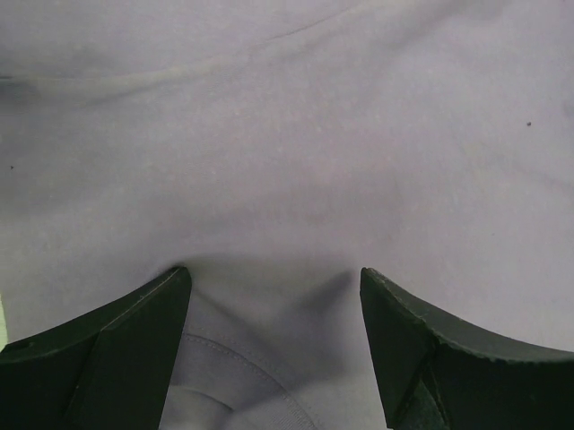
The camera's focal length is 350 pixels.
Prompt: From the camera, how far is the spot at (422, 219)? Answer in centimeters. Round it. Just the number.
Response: 18

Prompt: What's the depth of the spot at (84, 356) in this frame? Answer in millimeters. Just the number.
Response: 72

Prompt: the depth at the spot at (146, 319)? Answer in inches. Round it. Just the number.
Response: 4

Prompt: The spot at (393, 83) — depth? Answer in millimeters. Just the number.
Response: 177

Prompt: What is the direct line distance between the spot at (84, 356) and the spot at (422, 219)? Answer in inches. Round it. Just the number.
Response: 6

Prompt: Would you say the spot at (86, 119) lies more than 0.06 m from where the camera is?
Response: yes

